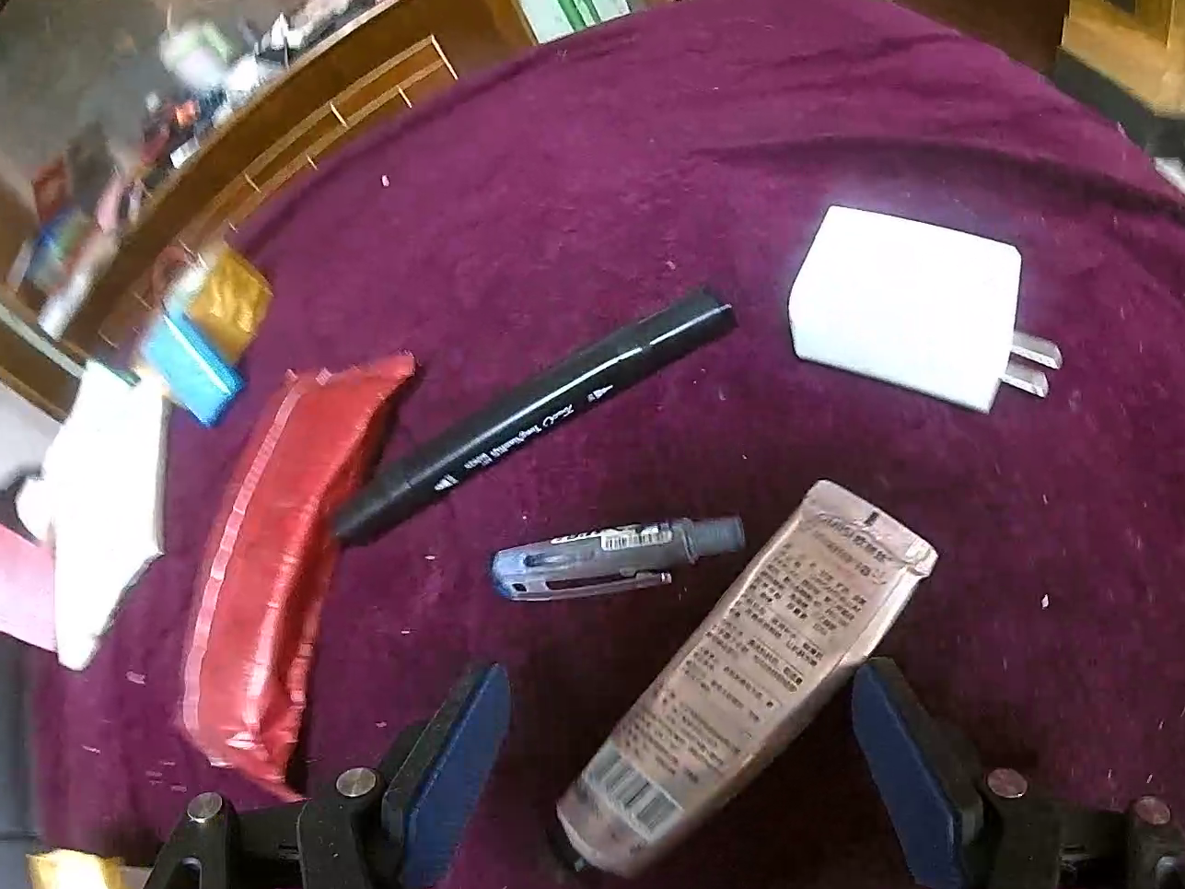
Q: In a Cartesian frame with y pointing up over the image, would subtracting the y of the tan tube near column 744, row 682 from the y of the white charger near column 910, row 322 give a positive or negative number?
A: Positive
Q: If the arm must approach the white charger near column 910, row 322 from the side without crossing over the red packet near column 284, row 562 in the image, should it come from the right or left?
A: Right
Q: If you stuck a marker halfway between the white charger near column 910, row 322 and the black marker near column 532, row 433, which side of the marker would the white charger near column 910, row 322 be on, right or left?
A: Right
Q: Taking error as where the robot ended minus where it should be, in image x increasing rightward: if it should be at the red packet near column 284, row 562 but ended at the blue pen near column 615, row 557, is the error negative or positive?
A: Positive
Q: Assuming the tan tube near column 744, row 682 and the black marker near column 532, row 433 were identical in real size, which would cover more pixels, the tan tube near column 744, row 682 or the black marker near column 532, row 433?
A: The tan tube
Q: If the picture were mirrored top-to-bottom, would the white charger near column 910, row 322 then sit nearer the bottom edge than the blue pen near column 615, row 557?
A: Yes
